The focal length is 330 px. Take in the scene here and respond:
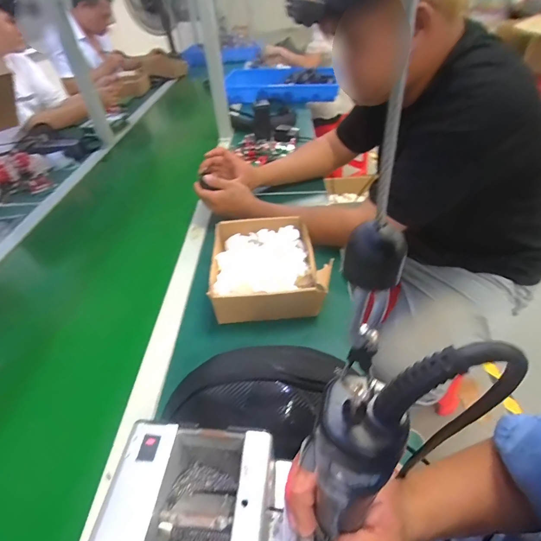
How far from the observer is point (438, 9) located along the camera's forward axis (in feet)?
2.01

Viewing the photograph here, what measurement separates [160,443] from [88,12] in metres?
2.35

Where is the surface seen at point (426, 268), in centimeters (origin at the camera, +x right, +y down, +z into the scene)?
(37.0, -0.5, 78.6)

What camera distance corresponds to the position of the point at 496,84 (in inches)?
22.14

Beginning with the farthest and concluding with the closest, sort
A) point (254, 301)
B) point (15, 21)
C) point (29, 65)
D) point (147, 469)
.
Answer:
point (29, 65) → point (15, 21) → point (254, 301) → point (147, 469)

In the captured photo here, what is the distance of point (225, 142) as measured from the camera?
1172mm

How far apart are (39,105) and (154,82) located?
0.60 metres

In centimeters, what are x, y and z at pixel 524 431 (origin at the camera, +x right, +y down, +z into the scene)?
(24.4, 15.4, 31.7)

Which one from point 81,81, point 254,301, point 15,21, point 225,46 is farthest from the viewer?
point 225,46

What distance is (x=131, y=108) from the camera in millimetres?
1685

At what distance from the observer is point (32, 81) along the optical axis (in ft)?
4.67

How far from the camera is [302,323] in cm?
55.8

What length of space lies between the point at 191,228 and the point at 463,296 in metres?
0.62

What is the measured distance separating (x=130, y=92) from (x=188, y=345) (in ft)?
5.48

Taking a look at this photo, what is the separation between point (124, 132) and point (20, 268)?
2.079ft

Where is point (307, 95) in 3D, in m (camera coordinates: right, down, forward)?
(0.152, -0.730, 1.380)

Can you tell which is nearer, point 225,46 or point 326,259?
point 326,259

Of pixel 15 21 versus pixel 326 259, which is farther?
pixel 15 21

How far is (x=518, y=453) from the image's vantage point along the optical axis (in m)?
0.30

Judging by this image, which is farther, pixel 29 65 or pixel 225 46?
pixel 225 46

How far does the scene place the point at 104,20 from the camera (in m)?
1.85

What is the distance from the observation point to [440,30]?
614 mm

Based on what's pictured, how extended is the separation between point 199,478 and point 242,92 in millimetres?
1630
